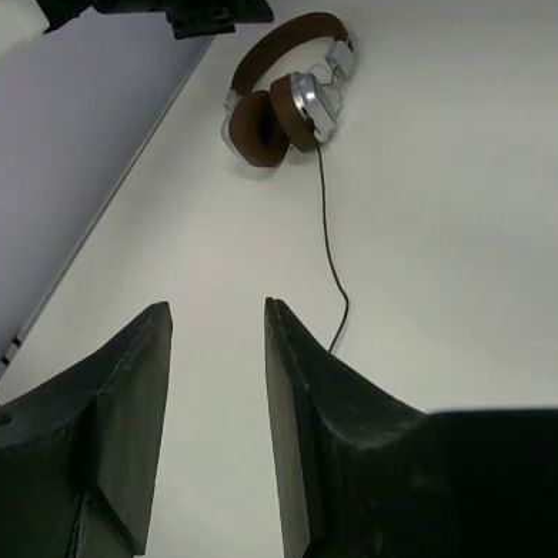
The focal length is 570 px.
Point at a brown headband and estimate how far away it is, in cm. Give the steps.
Location: (317, 24)
Edges: (233, 76), (338, 20)
Apparent span = √((338 - 233)² + (76 - 20)²) = 119 px
Actual span ≈ 14.3 cm
Distance = focal length × actual span / apparent span = 570 × 14.3 / 119 = 68.5 cm
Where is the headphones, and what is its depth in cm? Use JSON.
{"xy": [296, 113], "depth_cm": 53.9}
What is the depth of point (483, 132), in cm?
48.0
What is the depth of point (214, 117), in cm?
72.8
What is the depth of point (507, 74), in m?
0.49
